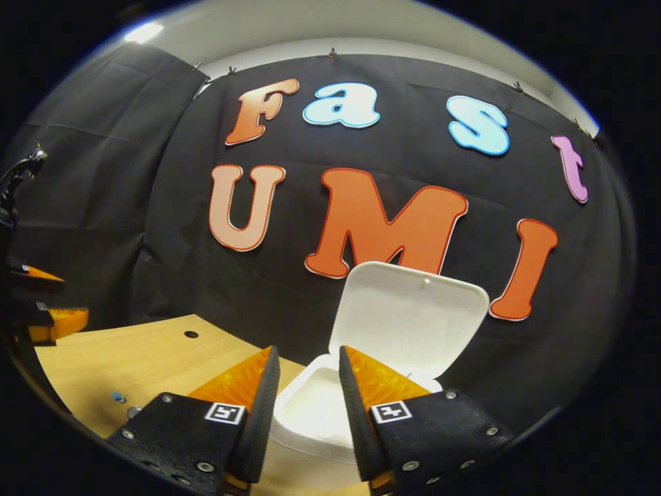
Is the distance from the camera to the surface at (119,301) greater than the distance to the surface at (431,313)? True or false?
True

What distance is the surface at (217,308) from the camera at?
73.3 cm

What's the distance between the surface at (374,414) and the surface at (217,308)?
82.7 cm

